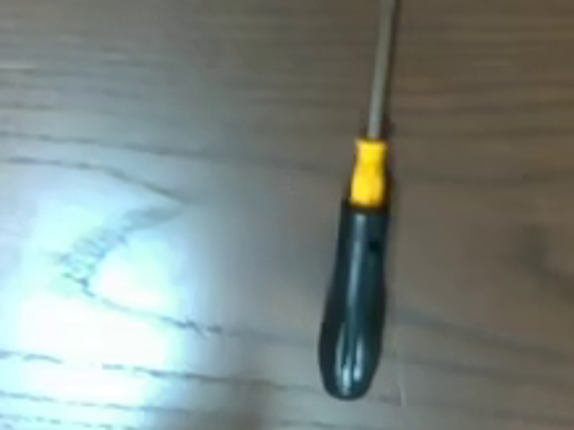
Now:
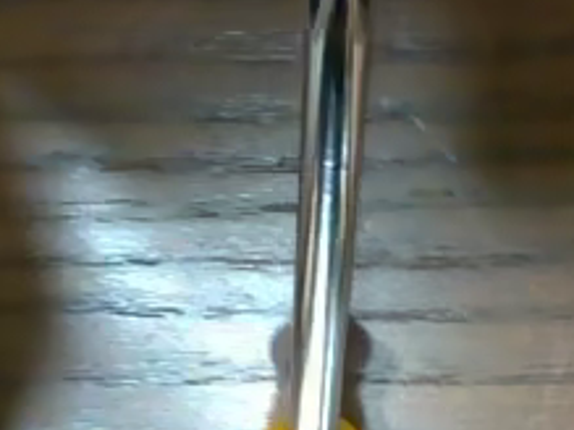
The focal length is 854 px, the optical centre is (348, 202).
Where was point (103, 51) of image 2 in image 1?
[324, 25]
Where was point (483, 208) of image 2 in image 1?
[420, 74]
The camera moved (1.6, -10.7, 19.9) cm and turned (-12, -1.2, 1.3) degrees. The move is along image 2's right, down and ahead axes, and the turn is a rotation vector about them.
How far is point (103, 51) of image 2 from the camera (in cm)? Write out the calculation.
Match in image 1: (324, 25)
Lens distortion: small
Corrected for the turn = (324, 25) rotated by (12, 1.2, -1.3) degrees = (334, -172)
Shift in x = 334 − 103 = 231 px
Pixels from centre = 334 − 348 = -14 px
Depth = (focal length × move right − pixels from centre × move ahead) / shift = (854 × 1.6 − (-14) × 19.9) / 231 = (1366.4 − (-278.6)) / 231 = 1645 / 231 = 7.1 cm
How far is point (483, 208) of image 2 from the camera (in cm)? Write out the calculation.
Match in image 1: (420, 74)
Lens distortion: small
Corrected for the turn = (420, 74) rotated by (12, 1.2, -1.3) degrees = (437, -120)
Shift in y = -120 − 208 = -328 px
Pixels from centre = -120 − 202 = -322 px
Depth = (focal length × move down − pixels from centre × move ahead) / shift = (854 × (-10.7) − (-322) × 19.9) / (-328) = (-9137.8 − (-6407.8)) / (-328) = -2730 / (-328) = 8.3 cm
